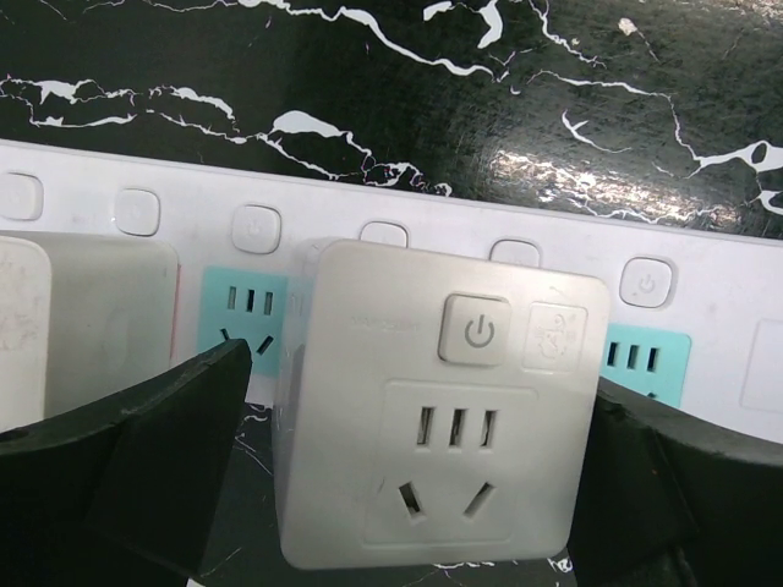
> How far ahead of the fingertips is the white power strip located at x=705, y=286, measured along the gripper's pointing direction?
0.017 metres
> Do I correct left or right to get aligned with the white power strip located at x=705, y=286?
Right
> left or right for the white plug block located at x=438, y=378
Right
